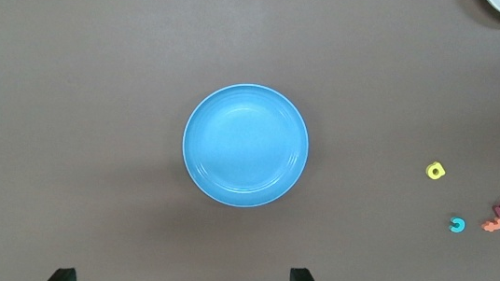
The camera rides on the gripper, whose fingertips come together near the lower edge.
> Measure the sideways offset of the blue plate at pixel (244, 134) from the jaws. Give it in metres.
Maybe 0.070 metres right.
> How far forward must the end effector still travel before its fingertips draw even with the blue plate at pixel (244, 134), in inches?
The blue plate at pixel (244, 134): 16.7 inches.
